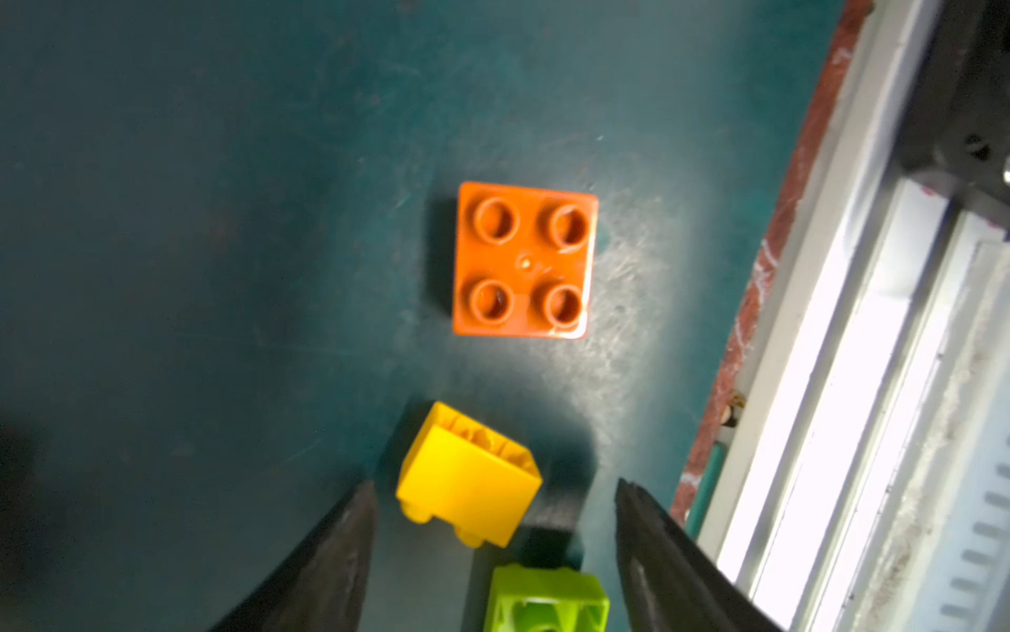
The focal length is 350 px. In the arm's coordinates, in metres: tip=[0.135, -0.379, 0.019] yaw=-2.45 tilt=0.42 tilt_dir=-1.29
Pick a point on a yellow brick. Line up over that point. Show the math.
Yellow brick: at (470, 470)
Going straight down, the gripper lands at: (500, 506)
Error right in the picture ≈ -0.008 m
Error up in the picture ≈ 0.013 m
Picture right, in the arm's axes = (cos(yaw), sin(yaw)) = (cos(-2.45), sin(-2.45)) = (-0.770, -0.638)
Picture up, in the arm's axes = (-sin(yaw), cos(yaw)) = (0.638, -0.770)
Move = error right × picture right + error up × picture up = -0.008 × (-0.770, -0.638) + 0.013 × (0.638, -0.770) = (0.014, -0.005) m
New position = tip + move = (0.135, -0.379) + (0.014, -0.005) = (0.149, -0.384) m
Length of the move = √(0.014² + (-0.005)²) = 0.015 m
Lined up to begin with (within 0.02 m)? 0.015 < 0.02, so yes
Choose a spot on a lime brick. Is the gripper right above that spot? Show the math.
Lime brick: at (546, 599)
Going straight down, the gripper lands at: (500, 506)
Error right in the picture ≈ 0.013 m
Error up in the picture ≈ -0.025 m
Picture right, in the arm's axes = (cos(yaw), sin(yaw)) = (cos(-2.45), sin(-2.45)) = (-0.770, -0.638)
Picture up, in the arm's axes = (-sin(yaw), cos(yaw)) = (0.638, -0.770)
Move = error right × picture right + error up × picture up = 0.013 × (-0.770, -0.638) + (-0.025) × (0.638, -0.770) = (-0.026, 0.011) m
New position = tip + move = (0.135, -0.379) + (-0.026, 0.011) = (0.109, -0.368) m
Length of the move = √((-0.026)² + 0.011²) = 0.028 m
Lined up (within 0.02 m)? 0.028 ≥ 0.02, so no
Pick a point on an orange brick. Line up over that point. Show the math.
Orange brick: at (525, 259)
Going straight down, the gripper lands at: (500, 506)
Error right in the picture ≈ 0.004 m
Error up in the picture ≈ 0.061 m
Picture right, in the arm's axes = (cos(yaw), sin(yaw)) = (cos(-2.45), sin(-2.45)) = (-0.770, -0.638)
Picture up, in the arm's axes = (-sin(yaw), cos(yaw)) = (0.638, -0.770)
Move = error right × picture right + error up × picture up = 0.004 × (-0.770, -0.638) + 0.061 × (0.638, -0.770) = (0.036, -0.050) m
New position = tip + move = (0.135, -0.379) + (0.036, -0.050) = (0.171, -0.429) m
Length of the move = √(0.036² + (-0.050)²) = 0.062 m
Lined up to begin with (within 0.02 m)? 0.062 ≥ 0.02, so no
